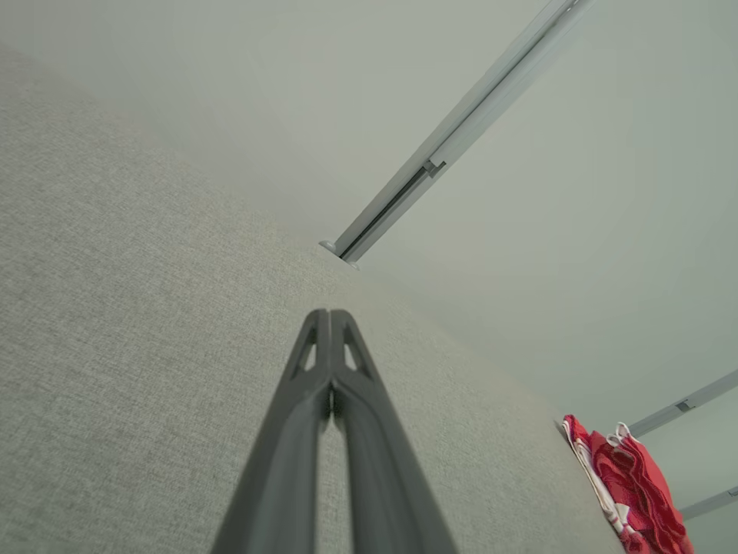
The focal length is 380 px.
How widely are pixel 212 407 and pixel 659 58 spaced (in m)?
0.822

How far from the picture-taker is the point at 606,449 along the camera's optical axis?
53.1cm

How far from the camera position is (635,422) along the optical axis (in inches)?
45.24

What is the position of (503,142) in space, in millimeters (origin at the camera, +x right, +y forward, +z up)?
(235, 699, 237)

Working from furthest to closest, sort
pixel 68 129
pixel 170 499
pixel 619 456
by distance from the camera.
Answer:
pixel 619 456
pixel 68 129
pixel 170 499

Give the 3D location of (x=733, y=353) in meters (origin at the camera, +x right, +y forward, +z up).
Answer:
(0.943, 1.008, -0.198)

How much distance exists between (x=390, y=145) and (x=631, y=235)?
53.2 centimetres

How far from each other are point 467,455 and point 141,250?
30.4 cm

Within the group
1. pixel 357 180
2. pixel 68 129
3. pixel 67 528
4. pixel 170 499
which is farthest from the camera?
pixel 357 180

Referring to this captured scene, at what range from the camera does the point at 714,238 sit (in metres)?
0.822

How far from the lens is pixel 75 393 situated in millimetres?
153

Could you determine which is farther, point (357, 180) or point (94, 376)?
point (357, 180)

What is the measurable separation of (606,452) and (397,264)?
1.583ft

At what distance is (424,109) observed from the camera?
67.5 centimetres

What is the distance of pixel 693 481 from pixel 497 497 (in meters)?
1.235

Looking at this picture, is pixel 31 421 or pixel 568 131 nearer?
pixel 31 421

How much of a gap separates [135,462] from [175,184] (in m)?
0.246

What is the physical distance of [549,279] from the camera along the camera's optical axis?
86.2 cm

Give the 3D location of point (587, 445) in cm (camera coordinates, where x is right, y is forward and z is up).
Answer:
(31.4, 55.4, -24.4)

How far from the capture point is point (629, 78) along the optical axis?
0.651 meters

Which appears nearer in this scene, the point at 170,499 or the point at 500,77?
the point at 170,499

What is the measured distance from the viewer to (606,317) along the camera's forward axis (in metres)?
0.927

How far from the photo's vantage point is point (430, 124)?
68.9 cm
